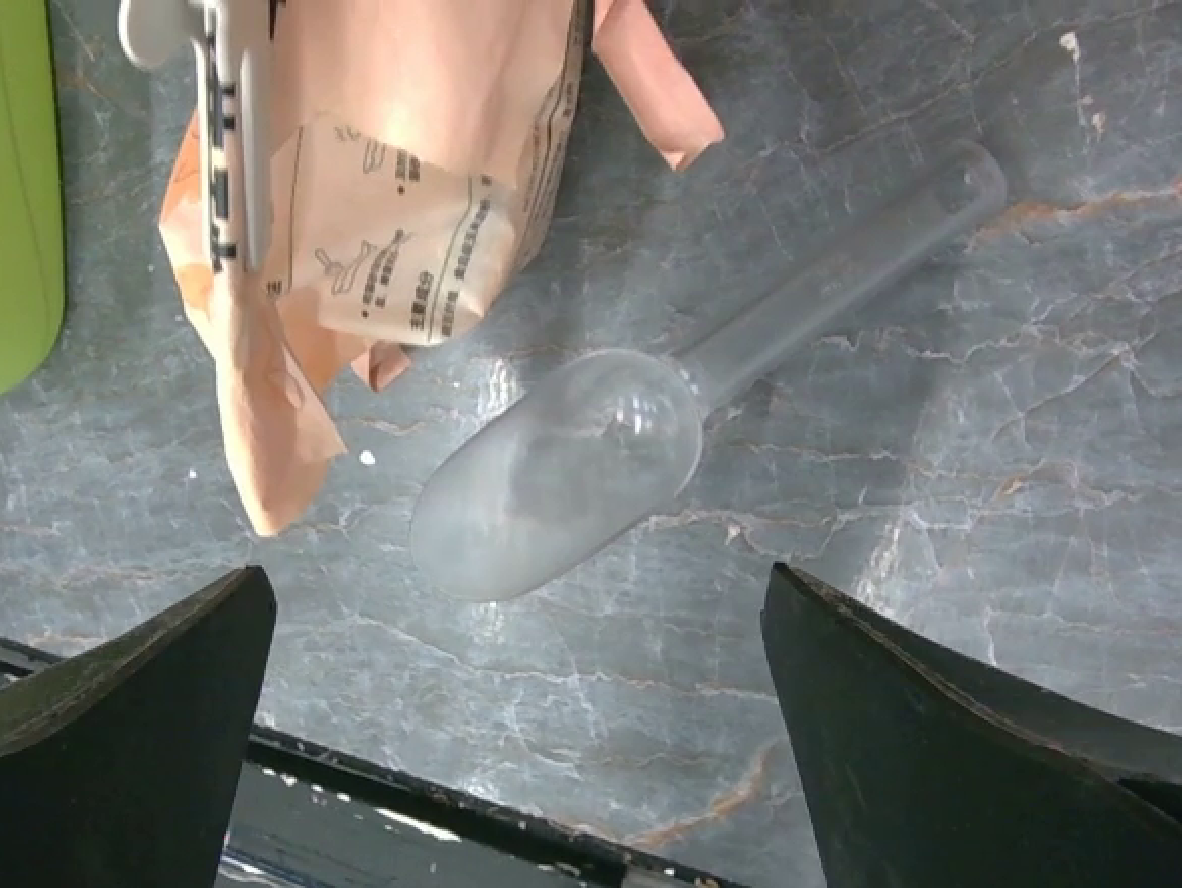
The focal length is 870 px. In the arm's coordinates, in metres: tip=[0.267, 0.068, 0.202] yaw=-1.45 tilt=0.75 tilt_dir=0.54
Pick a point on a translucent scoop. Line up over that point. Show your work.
Translucent scoop: at (583, 455)
Going straight down, the gripper lands at: (678, 450)
Gap right in the image ≈ -0.029 m
Gap up in the image ≈ -0.001 m
Image right, in the arm's axes = (cos(yaw), sin(yaw)) = (cos(-1.45), sin(-1.45)) = (0.121, -0.993)
Image up, in the arm's axes = (-sin(yaw), cos(yaw)) = (0.993, 0.121)
Move = gap right · image right + gap up · image up = -0.029 · (0.121, -0.993) + (-0.001) · (0.993, 0.121) = (-0.005, 0.029) m
Target = tip + move = (0.267, 0.068) + (-0.005, 0.029) = (0.262, 0.097) m
Distance to move = √((-0.005)² + 0.029²) = 0.029 m
Lined up before moving (within 0.02 m)? 0.029 ≥ 0.02, so no
